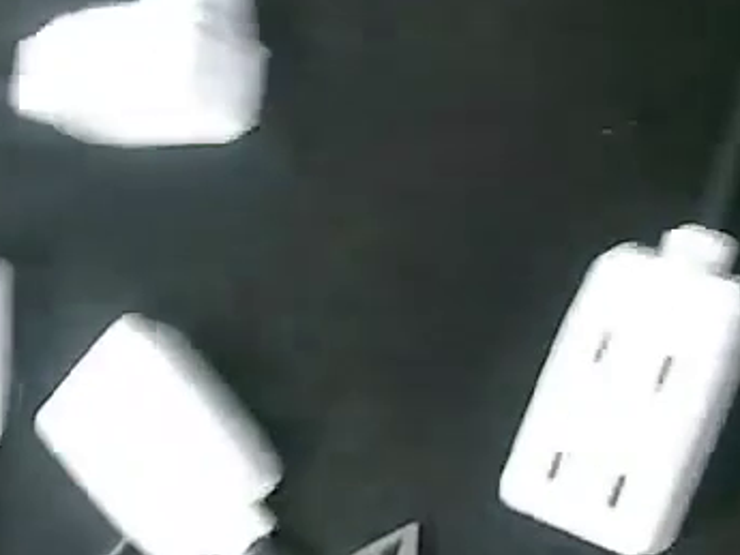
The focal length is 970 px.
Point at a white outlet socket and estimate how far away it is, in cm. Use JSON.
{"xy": [638, 395], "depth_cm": 15.0}
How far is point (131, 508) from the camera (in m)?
0.215
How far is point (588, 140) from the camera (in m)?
0.201
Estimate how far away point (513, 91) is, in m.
0.210
